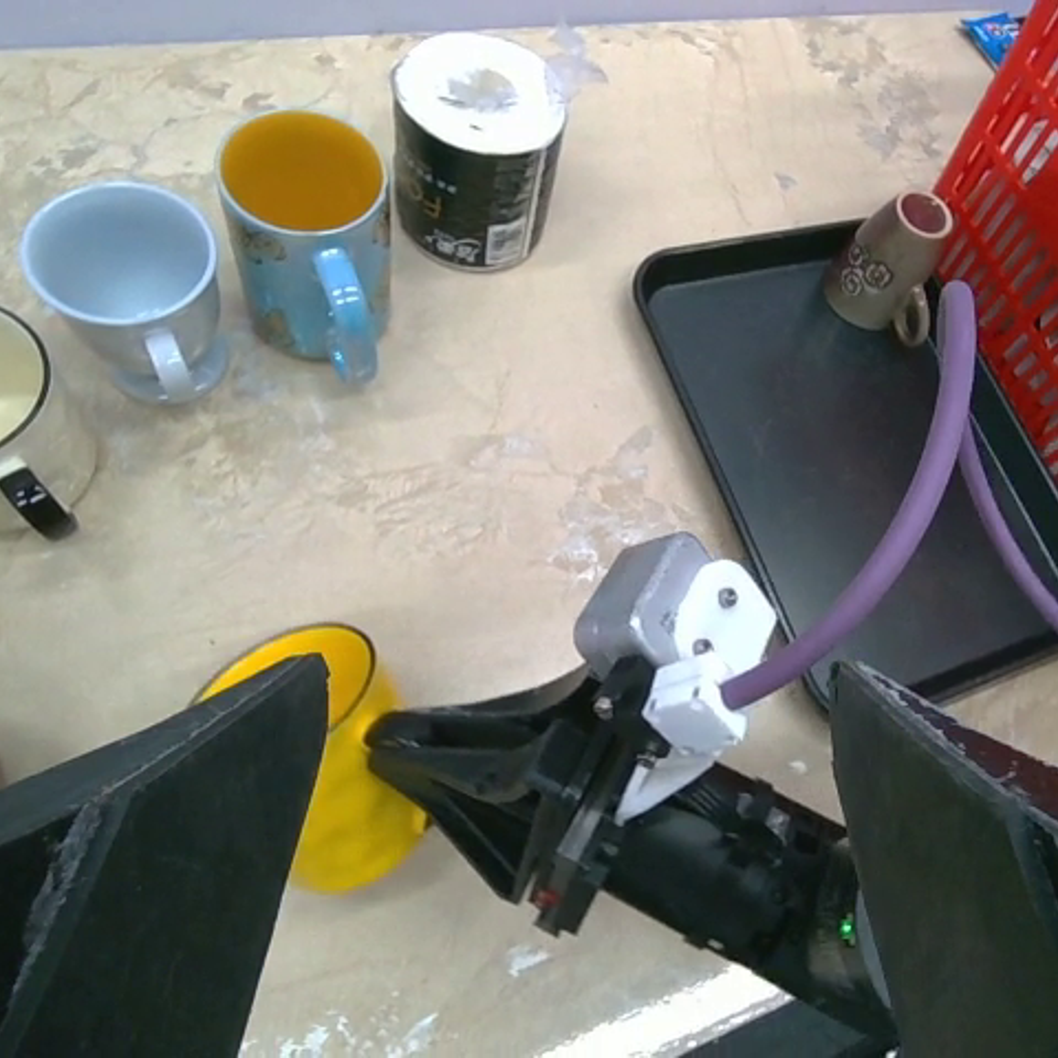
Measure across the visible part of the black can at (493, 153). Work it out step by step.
Real size: about 9.8 cm
Edges: (395, 153), (558, 153)
Apparent size = 558 - 395 = 163 px
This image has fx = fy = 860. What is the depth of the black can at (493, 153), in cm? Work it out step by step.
Distance = focal length * real size / apparent size = 860 * 9.8 / 163 = 51.7 cm
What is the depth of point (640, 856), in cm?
27.1
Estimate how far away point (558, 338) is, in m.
0.569
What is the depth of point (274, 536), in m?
0.475
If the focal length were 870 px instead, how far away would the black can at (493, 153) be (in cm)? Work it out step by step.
Distance = focal length * real size / apparent size = 870 * 9.8 / 163 = 52.3 cm
